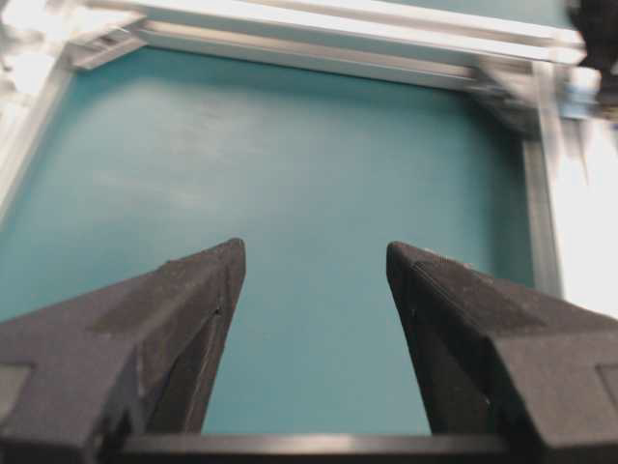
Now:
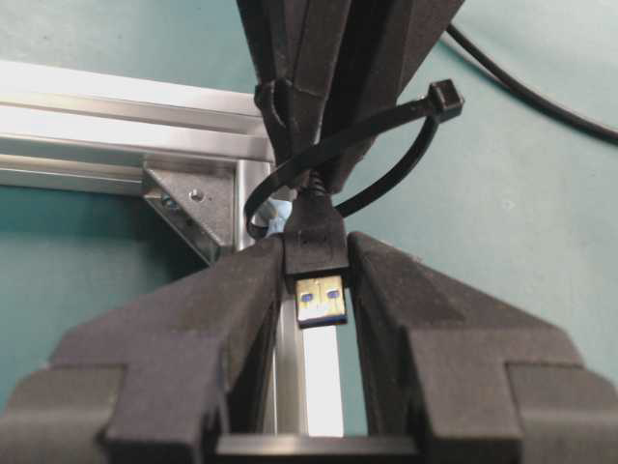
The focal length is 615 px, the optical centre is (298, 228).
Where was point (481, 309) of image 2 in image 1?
on the gripper
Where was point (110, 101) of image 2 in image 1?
[452, 25]
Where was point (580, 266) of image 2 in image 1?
out of view
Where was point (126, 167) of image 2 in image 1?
[455, 68]
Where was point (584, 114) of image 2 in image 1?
out of view
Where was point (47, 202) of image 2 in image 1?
[403, 90]
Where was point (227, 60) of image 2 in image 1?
[500, 15]
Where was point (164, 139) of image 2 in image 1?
[488, 46]
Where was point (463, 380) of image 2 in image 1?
on the gripper
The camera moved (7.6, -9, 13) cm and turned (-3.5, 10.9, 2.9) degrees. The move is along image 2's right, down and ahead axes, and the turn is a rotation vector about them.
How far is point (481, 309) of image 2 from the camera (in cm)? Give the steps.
In image 1: it moves with the camera, so can't triangulate
Depth by eye ≈ 9.1 cm
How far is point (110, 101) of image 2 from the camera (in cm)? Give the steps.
In image 1: (452, 25)
Lens distortion: small
Without the rotation = (452, 25) rotated by (3.5, -10.9, -2.9) degrees = (323, -16)
Disparity in x = 323 - 110 = 213 px
Pixels from centre = 323 - 298 = 25 px
Depth = (focal length × move right - pixels from centre × move ahead) / disparity = (615 × 7.6 - 25 × 13) / 213 = (4674 - 325) / 213 = 4349 / 213 = 20.4 cm
